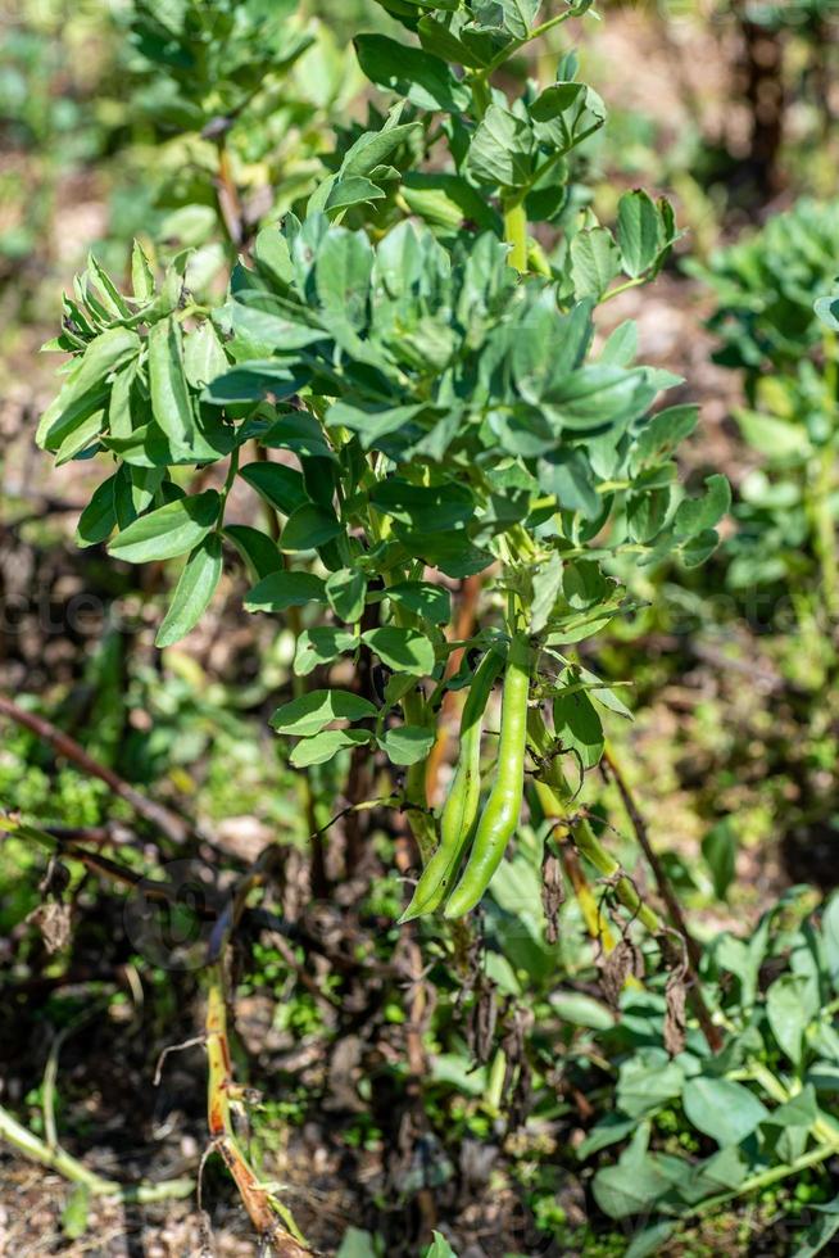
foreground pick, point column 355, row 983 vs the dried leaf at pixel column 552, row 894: dried leaf at pixel column 552, row 894
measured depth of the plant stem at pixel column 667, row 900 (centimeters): 124.8
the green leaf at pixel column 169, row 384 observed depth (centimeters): 100.4
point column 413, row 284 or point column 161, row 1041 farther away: point column 161, row 1041
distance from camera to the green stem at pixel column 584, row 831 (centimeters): 116.1
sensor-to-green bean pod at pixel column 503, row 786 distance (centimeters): 104.0
